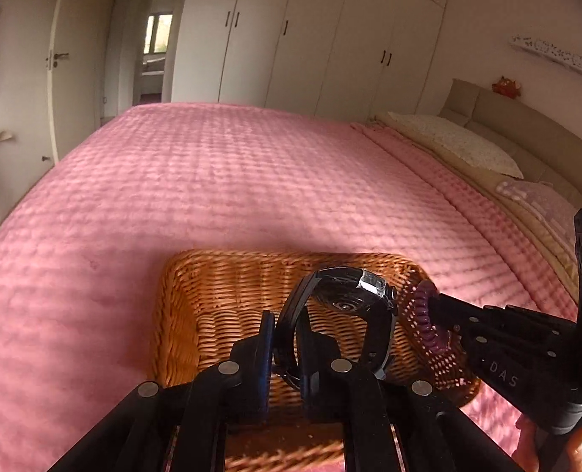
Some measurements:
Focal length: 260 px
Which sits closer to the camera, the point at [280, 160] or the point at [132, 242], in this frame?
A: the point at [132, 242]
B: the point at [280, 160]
A: the point at [132, 242]

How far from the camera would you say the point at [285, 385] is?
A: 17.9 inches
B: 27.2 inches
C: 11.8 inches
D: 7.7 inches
D: 7.7 inches

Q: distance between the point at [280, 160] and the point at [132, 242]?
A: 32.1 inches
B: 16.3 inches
B: 16.3 inches

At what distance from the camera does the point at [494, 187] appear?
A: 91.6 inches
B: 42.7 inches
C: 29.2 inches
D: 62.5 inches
C: 29.2 inches

